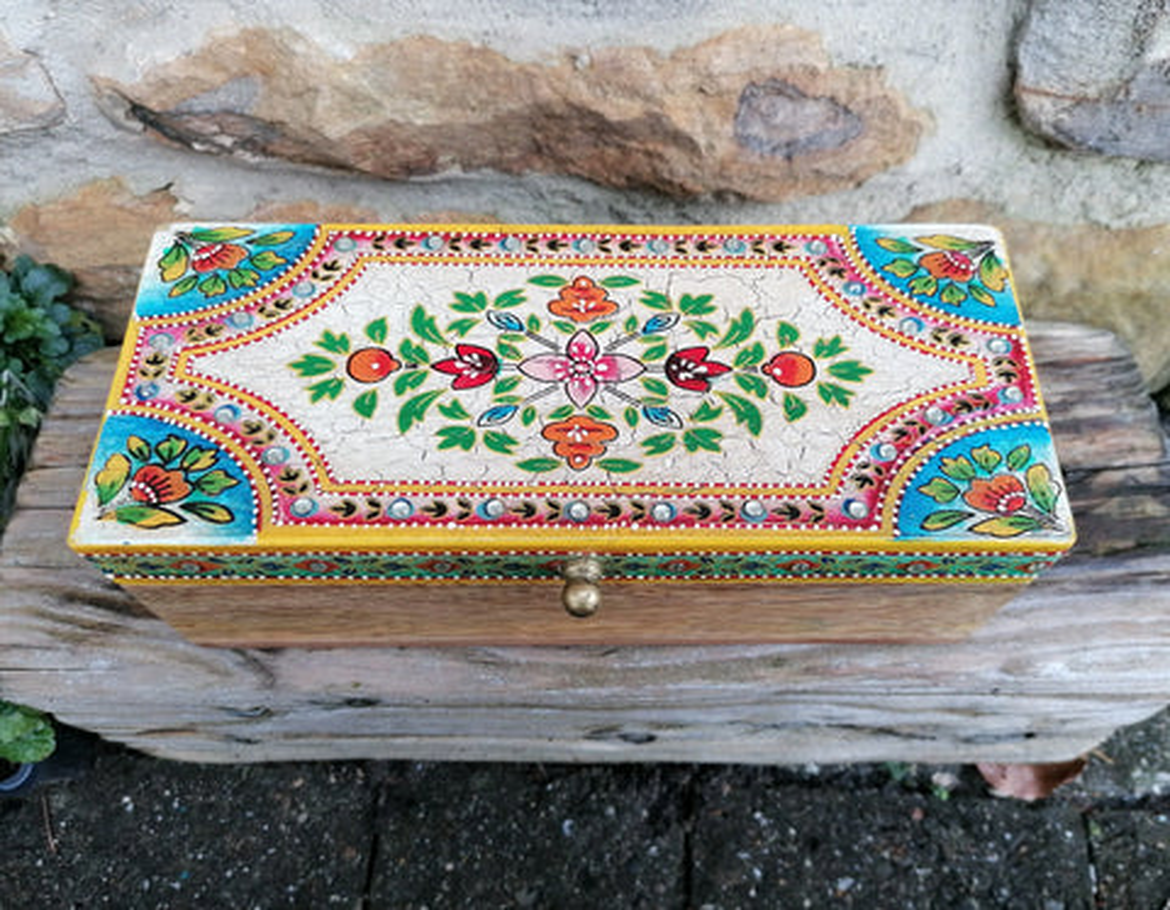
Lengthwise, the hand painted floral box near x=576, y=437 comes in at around 29.0 cm.
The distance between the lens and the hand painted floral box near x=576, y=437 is 49.8 cm.
